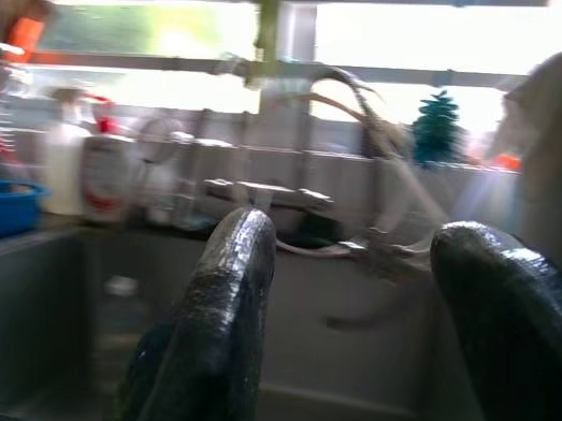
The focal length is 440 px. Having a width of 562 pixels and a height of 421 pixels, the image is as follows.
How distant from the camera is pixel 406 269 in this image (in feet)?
1.544

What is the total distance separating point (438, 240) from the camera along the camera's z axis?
9.6 centimetres

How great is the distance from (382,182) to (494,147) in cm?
15.5

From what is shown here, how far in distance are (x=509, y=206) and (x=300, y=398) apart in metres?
0.389

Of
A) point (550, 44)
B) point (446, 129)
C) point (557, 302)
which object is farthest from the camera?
point (550, 44)

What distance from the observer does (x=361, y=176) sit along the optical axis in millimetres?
625

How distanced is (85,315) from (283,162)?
0.384m

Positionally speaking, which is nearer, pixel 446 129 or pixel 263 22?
pixel 446 129

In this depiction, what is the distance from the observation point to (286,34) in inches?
25.11

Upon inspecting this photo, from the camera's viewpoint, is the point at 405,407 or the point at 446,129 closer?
the point at 446,129

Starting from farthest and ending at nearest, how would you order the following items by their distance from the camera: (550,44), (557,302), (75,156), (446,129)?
(75,156) > (550,44) > (446,129) > (557,302)

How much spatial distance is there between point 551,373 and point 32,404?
0.664m

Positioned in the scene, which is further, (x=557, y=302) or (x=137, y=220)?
(x=137, y=220)

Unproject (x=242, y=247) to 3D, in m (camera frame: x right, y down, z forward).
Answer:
(-0.007, 0.007, 0.080)

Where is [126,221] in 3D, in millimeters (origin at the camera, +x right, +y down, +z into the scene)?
(-234, 17, 659)

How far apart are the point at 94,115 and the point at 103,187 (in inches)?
4.66

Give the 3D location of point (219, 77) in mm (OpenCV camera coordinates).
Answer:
(-96, -210, 689)

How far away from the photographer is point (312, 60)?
0.672 metres

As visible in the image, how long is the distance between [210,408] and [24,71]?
851 millimetres

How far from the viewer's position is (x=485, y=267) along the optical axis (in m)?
0.076

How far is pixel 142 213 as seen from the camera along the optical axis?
0.660 metres

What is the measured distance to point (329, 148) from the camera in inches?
25.33

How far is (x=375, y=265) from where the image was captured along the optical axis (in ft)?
1.522
